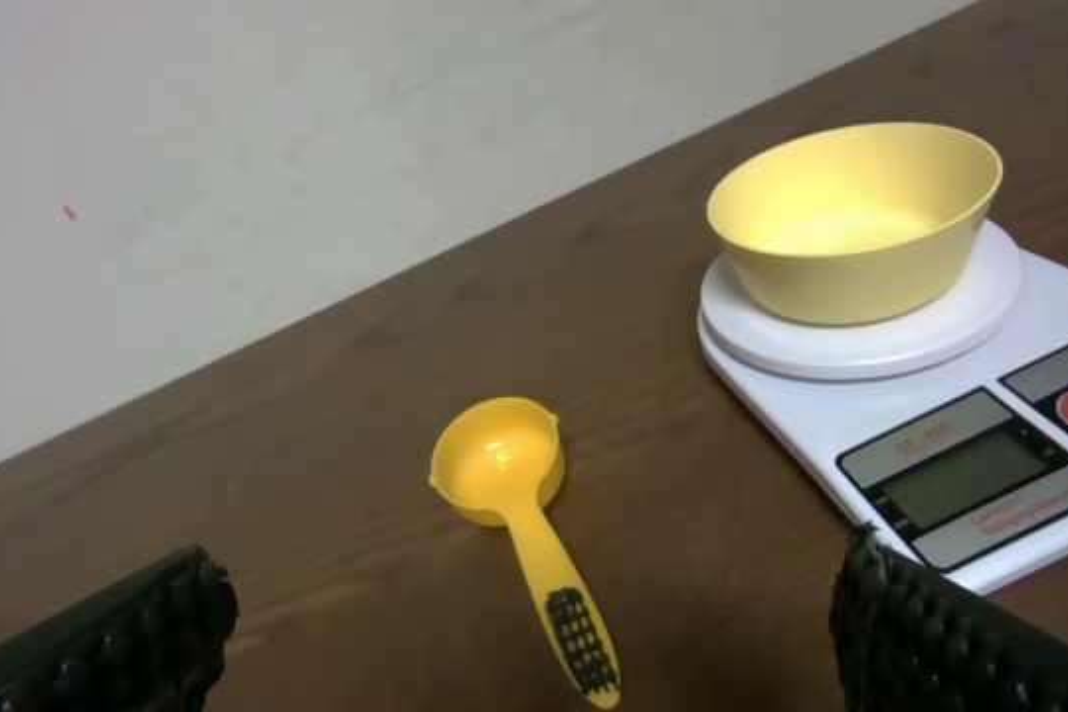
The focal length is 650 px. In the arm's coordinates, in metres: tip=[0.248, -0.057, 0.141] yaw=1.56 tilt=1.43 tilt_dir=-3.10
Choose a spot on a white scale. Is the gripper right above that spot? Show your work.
White scale: pixel (966, 414)
Where the gripper would land: below the image
Error right in the image ~ 0.133 m
Error up in the image ~ 0.129 m
Image right, in the arm's axes = (cos(yaw), sin(yaw)) = (cos(1.56), sin(1.56)) = (0.011, 1.000)
Image up, in the arm's axes = (-sin(yaw), cos(yaw)) = (-1.000, 0.011)
Move = error right * image right + error up * image up = 0.133 * (0.011, 1.000) + 0.129 * (-1.000, 0.011) = (-0.128, 0.134) m
Target = tip + move = (0.248, -0.057) + (-0.128, 0.134) = (0.120, 0.077) m
Length of the move = sqrt((-0.128)**2 + 0.134**2) = 0.185 m
Lined up (within 0.02 m)? 0.185 >= 0.02, so no
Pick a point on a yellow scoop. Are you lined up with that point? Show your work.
Yellow scoop: pixel (499, 453)
Where the gripper would land: below the image
Error right in the image ~ -0.062 m
Error up in the image ~ 0.178 m
Image right, in the arm's axes = (cos(yaw), sin(yaw)) = (cos(1.56), sin(1.56)) = (0.011, 1.000)
Image up, in the arm's axes = (-sin(yaw), cos(yaw)) = (-1.000, 0.011)
Move = error right * image right + error up * image up = -0.062 * (0.011, 1.000) + 0.178 * (-1.000, 0.011) = (-0.179, -0.060) m
Target = tip + move = (0.248, -0.057) + (-0.179, -0.060) = (0.069, -0.117) m
Length of the move = sqrt((-0.179)**2 + (-0.060)**2) = 0.189 m
Lined up (within 0.02 m)? 0.189 >= 0.02, so no
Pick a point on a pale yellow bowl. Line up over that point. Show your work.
Pale yellow bowl: pixel (847, 216)
Where the gripper would land: below the image
Error right in the image ~ 0.134 m
Error up in the image ~ 0.243 m
Image right, in the arm's axes = (cos(yaw), sin(yaw)) = (cos(1.56), sin(1.56)) = (0.011, 1.000)
Image up, in the arm's axes = (-sin(yaw), cos(yaw)) = (-1.000, 0.011)
Move = error right * image right + error up * image up = 0.134 * (0.011, 1.000) + 0.243 * (-1.000, 0.011) = (-0.242, 0.137) m
Target = tip + move = (0.248, -0.057) + (-0.242, 0.137) = (0.006, 0.080) m
Length of the move = sqrt((-0.242)**2 + 0.137**2) = 0.278 m
Lined up before the move (within 0.02 m)? 0.278 >= 0.02, so no
